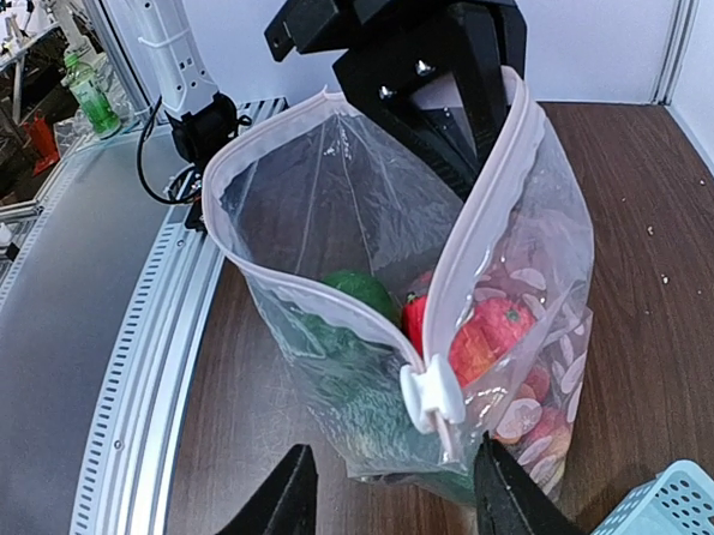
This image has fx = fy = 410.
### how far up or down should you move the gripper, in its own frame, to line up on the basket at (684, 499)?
You'd move 177 mm down.

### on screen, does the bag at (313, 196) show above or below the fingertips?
The bag at (313, 196) appears above the fingertips in the picture.

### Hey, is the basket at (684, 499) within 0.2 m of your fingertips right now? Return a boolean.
False

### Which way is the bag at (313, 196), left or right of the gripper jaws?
Left, I think.

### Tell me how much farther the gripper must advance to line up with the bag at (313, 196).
About 166 mm.

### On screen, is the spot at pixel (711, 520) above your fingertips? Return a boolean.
False.

